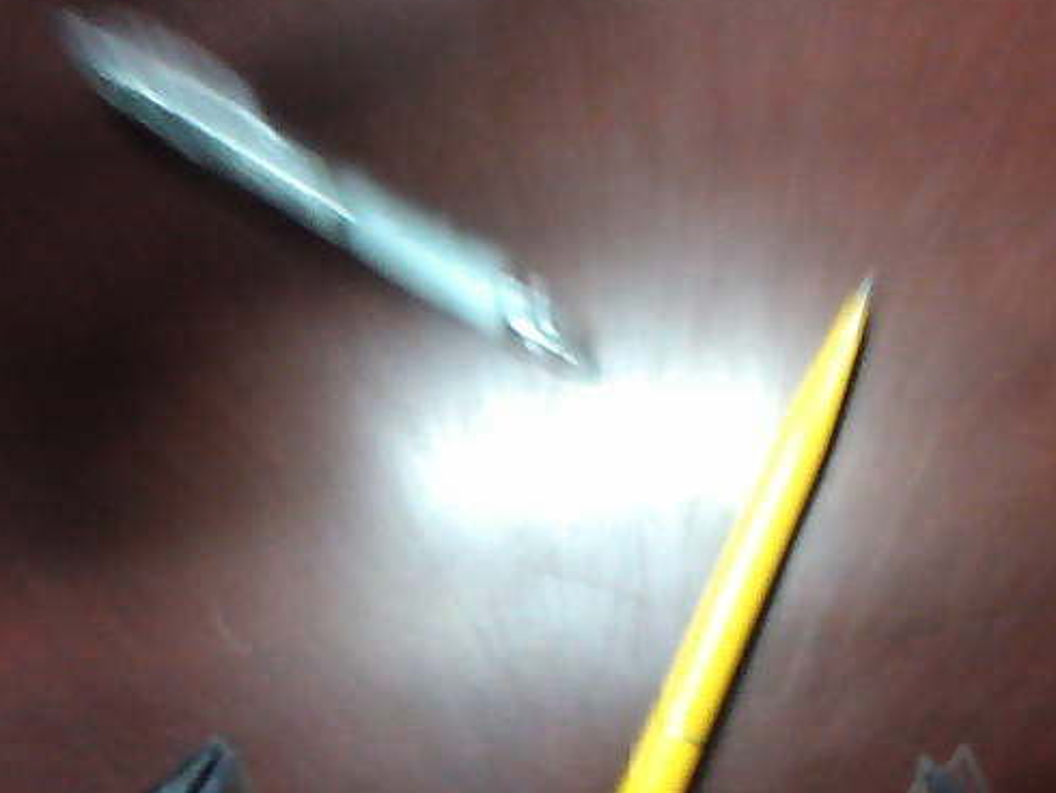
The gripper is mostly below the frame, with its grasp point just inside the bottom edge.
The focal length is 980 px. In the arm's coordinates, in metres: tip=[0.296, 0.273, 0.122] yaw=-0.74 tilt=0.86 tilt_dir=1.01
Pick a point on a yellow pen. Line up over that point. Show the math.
Yellow pen: pixel (735, 593)
Going straight down, the gripper lands at: (691, 742)
Offset right in the picture: about 0.007 m
Offset up in the picture: about 0.023 m
Picture right, in the arm's axes = (cos(yaw), sin(yaw)) = (cos(-0.74), sin(-0.74)) = (0.738, -0.674)
Picture up, in the arm's axes = (-sin(yaw), cos(yaw)) = (0.674, 0.738)
Move = offset right * picture right + offset up * picture up = 0.007 * (0.738, -0.674) + 0.023 * (0.674, 0.738) = (0.021, 0.012) m
Target = tip + move = (0.296, 0.273) + (0.021, 0.012) = (0.317, 0.285) m
Distance to move = sqrt(0.021^2 + 0.012^2) = 0.024 m
Lined up before the move (within 0.02 m)? 0.024 >= 0.02, so no
